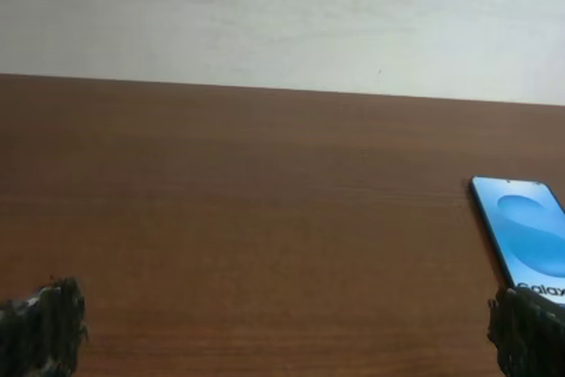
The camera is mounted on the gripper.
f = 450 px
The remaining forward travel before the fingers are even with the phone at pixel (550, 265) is 20.1 centimeters.
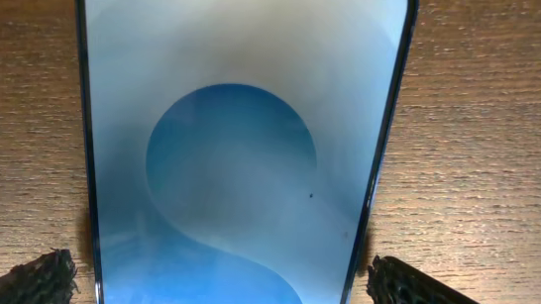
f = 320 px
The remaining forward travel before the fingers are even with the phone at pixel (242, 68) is 1.3 centimeters.
